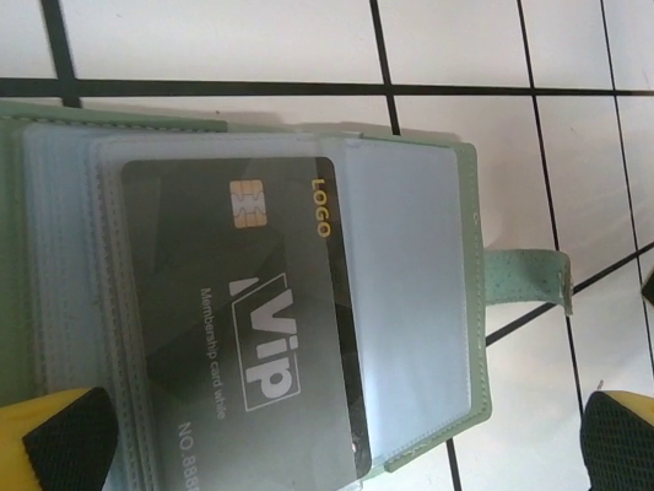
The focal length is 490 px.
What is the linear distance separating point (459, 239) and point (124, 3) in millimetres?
124

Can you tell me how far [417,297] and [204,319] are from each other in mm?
74

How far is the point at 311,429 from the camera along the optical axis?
12.6 centimetres

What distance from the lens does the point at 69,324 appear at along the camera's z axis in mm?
96

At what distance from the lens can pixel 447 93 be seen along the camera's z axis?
0.604 feet

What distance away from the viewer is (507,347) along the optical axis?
200 millimetres

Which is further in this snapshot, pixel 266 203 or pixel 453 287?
pixel 453 287

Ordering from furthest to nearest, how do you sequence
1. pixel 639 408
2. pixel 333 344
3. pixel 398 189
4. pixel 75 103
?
pixel 398 189
pixel 333 344
pixel 75 103
pixel 639 408

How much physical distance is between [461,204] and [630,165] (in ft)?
0.62

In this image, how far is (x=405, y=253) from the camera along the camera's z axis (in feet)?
0.51

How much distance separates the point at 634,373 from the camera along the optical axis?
28.0cm

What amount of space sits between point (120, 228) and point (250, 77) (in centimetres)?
5.6

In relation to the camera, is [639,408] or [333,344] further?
[333,344]

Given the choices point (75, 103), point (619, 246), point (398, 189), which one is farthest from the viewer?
point (619, 246)

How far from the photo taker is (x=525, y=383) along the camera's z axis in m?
0.21

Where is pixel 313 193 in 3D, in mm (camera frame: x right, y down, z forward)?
(-3, -14, 126)

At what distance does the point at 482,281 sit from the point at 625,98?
0.20 m

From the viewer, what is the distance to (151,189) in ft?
0.34

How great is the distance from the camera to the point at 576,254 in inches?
9.54

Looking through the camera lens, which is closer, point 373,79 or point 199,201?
point 199,201

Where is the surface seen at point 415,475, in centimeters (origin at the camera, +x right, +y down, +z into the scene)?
(3.0, 7.7, 16.3)

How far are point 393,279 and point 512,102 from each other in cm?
11.5

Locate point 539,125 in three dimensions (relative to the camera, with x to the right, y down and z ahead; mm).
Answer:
(101, -57, 226)
